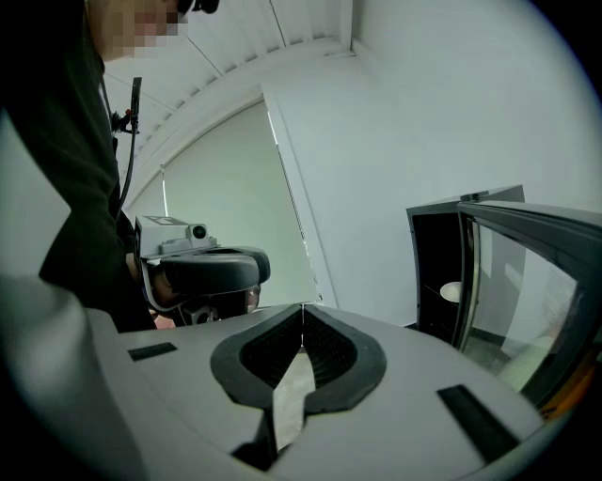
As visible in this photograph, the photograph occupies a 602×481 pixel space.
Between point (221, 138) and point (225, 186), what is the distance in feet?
1.819

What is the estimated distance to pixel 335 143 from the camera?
898 millimetres

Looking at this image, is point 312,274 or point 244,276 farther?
point 312,274

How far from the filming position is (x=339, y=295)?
1.025 m

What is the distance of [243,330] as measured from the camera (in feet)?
0.216

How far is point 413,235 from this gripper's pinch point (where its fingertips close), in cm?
69.8

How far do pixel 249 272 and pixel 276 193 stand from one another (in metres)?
1.092

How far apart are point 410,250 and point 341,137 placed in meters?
0.947

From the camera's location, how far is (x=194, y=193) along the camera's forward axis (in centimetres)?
132.5

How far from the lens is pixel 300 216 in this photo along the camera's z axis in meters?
1.016

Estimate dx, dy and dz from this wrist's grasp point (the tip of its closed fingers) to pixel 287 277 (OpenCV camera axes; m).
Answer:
(-0.125, 0.286, 1.060)

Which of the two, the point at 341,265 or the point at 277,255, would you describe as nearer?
the point at 341,265

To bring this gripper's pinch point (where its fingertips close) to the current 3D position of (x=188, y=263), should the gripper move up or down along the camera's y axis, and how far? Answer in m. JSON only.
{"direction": "up", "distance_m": 0.034}

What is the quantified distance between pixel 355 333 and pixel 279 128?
131.6 centimetres

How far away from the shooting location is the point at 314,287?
1117 millimetres

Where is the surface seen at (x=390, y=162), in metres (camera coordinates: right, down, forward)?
(0.611, -0.519, 0.829)

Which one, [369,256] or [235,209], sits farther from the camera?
[235,209]

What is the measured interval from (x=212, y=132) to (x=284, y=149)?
3.350ft

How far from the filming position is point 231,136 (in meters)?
1.148

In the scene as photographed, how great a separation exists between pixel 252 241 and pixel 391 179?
119.3cm

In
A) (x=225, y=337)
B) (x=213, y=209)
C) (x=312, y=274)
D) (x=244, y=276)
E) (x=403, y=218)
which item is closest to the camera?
(x=225, y=337)

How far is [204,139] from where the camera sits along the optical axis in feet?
4.055

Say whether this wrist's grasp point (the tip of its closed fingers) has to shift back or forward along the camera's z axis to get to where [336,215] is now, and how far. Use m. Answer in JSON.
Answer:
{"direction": "forward", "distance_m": 0.853}

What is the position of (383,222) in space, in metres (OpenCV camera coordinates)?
(0.550, -0.105, 0.894)

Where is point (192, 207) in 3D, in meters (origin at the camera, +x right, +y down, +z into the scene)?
(-1.250, -0.344, 1.352)

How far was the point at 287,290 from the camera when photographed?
1.184 m

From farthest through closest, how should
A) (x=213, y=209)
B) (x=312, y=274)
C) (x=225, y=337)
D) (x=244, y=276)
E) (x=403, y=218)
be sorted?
(x=213, y=209) → (x=312, y=274) → (x=403, y=218) → (x=244, y=276) → (x=225, y=337)
